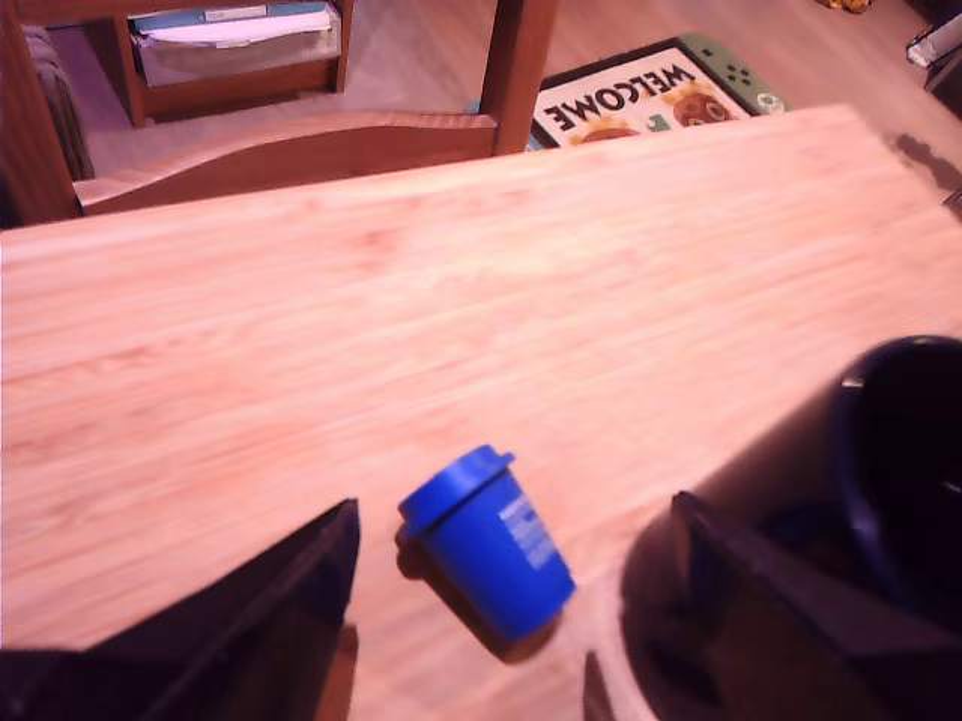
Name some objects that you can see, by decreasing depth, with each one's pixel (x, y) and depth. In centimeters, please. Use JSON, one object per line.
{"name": "welcome doormat", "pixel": [687, 80], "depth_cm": 167.1}
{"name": "wooden shelf", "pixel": [142, 101], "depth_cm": 114.9}
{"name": "wooden chair", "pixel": [39, 187], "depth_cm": 35.0}
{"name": "blue cup with lid", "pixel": [475, 521], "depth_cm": 16.6}

